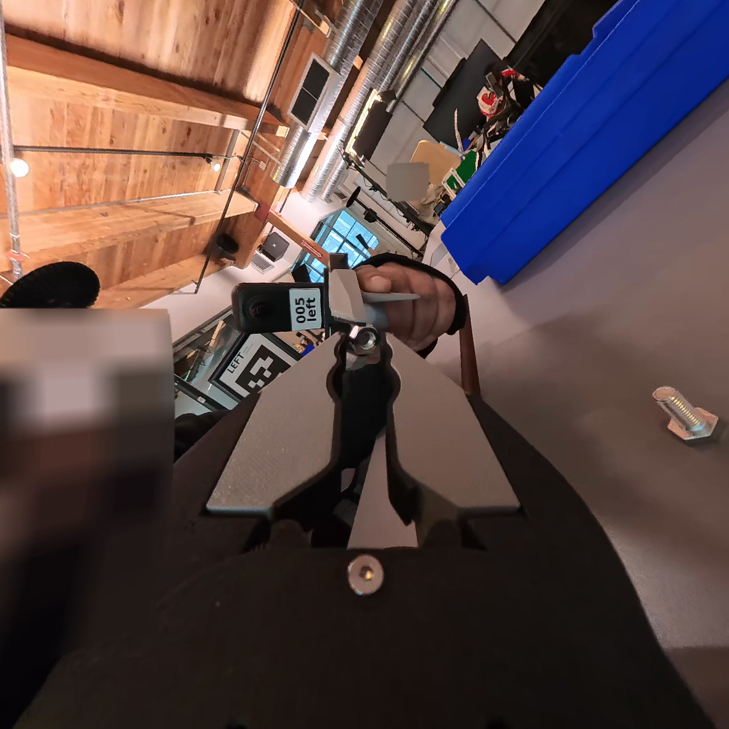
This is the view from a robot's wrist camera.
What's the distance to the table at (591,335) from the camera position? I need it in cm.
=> The estimated depth of the table at (591,335) from the camera is 20.6 cm.
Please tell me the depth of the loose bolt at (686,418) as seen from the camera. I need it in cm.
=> From where the picture was taken, the loose bolt at (686,418) is about 11.9 cm away.
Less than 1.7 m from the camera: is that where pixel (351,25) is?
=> No
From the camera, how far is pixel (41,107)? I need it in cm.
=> Pixel (41,107) sits 213.7 cm from the camera.
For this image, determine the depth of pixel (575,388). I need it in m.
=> Looking through the camera, pixel (575,388) is about 0.189 m away.
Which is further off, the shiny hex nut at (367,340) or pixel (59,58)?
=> Of the pair the shiny hex nut at (367,340) and pixel (59,58), the one farther out is pixel (59,58).
